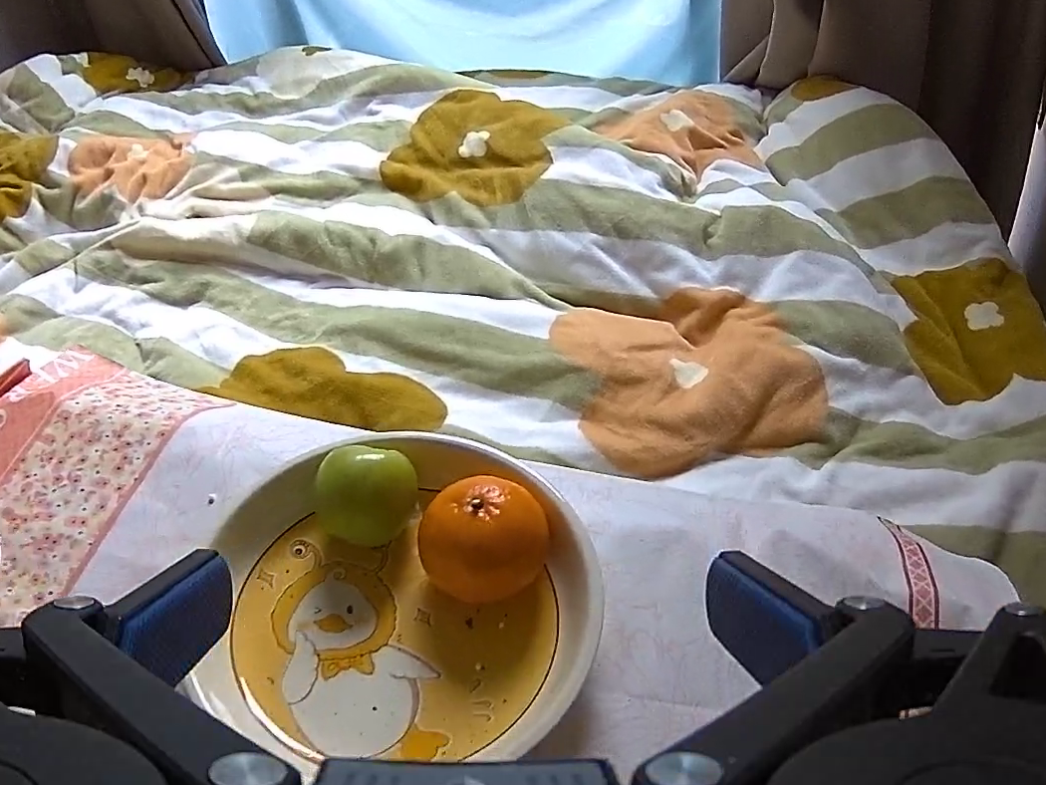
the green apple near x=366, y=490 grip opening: 5.2 centimeters
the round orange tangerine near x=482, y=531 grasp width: 6.2 centimeters
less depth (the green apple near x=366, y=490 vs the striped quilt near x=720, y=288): the green apple
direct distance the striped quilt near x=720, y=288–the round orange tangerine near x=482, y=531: 55.6 centimeters
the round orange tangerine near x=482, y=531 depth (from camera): 33.2 centimeters
